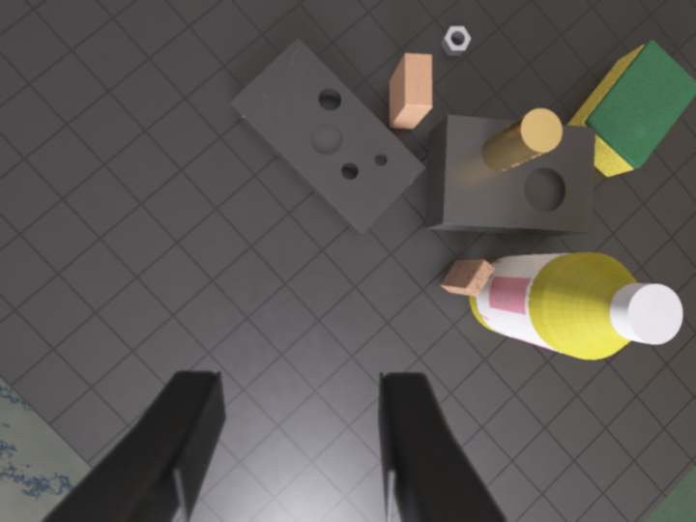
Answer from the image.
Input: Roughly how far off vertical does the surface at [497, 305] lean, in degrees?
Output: 0
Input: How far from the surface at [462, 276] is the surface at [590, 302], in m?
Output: 0.10
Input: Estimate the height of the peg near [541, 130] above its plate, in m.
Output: 0.06
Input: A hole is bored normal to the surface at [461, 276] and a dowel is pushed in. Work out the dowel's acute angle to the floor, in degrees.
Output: 0
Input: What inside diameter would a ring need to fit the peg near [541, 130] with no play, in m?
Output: 0.03
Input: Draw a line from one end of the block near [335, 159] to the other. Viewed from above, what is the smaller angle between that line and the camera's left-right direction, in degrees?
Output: 44
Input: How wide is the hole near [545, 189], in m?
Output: 0.03
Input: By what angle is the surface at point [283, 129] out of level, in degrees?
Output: 0
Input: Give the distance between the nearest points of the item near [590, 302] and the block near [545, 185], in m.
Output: 0.02
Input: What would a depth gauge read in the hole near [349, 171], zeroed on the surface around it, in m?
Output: 0.02
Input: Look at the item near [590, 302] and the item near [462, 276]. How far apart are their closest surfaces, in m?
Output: 0.01
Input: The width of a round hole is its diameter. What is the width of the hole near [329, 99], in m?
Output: 0.02
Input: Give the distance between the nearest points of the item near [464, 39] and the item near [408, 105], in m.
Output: 0.04
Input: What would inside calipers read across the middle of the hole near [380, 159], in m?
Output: 0.01
